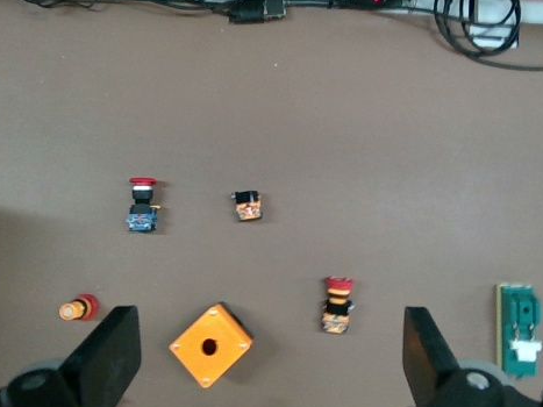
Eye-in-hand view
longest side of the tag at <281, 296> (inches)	Not visible
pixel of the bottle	Not in frame
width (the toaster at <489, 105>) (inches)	Toaster not found
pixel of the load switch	<520, 329>
